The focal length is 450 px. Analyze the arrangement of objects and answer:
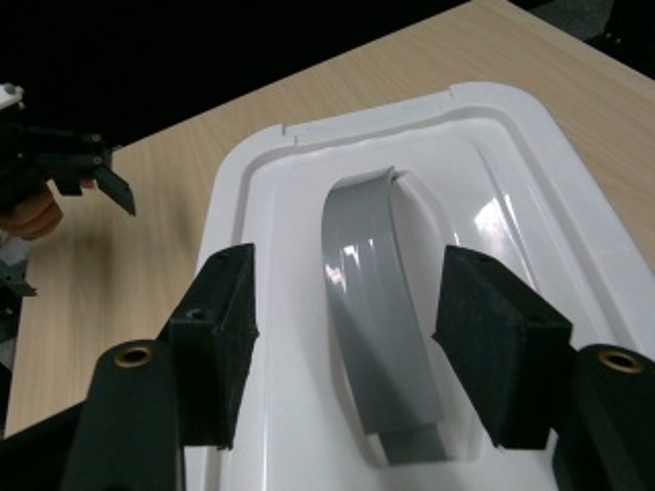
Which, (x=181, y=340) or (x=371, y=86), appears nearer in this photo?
(x=181, y=340)

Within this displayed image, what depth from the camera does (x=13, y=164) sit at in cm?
31.2

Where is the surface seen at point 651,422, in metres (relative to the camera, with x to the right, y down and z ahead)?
(0.040, 0.022, 0.057)

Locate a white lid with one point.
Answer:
(281, 205)

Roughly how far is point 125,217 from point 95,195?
0.069 m

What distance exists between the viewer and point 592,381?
0.064 metres

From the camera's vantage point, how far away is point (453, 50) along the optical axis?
501 mm

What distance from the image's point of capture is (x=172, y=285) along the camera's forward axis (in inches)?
14.73

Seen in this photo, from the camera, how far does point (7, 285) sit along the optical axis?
0.910ft

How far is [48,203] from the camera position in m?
0.359

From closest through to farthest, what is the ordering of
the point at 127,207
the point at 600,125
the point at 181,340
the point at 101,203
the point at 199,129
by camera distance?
the point at 181,340
the point at 127,207
the point at 600,125
the point at 101,203
the point at 199,129

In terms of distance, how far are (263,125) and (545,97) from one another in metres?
0.281

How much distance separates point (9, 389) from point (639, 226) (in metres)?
0.688

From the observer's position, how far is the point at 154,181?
470 millimetres

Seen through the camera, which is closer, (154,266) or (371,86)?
(154,266)

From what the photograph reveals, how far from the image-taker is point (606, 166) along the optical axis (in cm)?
35.5

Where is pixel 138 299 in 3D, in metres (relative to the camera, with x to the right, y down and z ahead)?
(-0.162, 0.046, 0.372)

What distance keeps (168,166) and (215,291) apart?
43.9 cm
